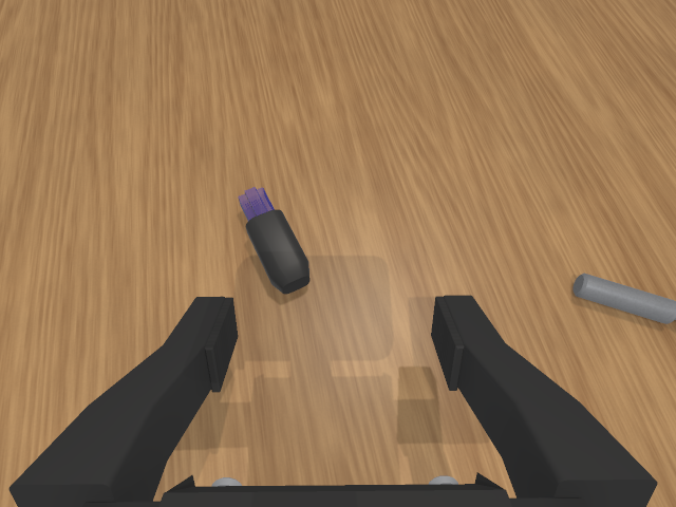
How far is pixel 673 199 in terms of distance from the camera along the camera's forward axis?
8.24 inches

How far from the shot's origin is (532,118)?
0.751 feet

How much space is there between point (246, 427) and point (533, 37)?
0.269m

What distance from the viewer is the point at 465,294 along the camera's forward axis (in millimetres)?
181

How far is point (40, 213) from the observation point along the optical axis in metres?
0.188

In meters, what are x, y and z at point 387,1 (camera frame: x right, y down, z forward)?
(0.031, -0.158, 0.269)

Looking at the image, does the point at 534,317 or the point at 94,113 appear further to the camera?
the point at 94,113

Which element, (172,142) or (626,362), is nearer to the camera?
(626,362)

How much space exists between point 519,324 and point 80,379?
0.171 meters

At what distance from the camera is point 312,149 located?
0.212 meters

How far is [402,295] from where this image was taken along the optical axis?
179mm

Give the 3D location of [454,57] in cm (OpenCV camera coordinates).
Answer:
(6.8, -11.4, 24.8)

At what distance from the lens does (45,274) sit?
17.5cm

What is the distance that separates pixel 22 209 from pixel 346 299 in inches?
5.82

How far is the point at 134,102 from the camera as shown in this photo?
22.0 cm

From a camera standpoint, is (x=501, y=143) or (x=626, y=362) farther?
(x=501, y=143)

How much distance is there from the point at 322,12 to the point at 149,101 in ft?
0.390
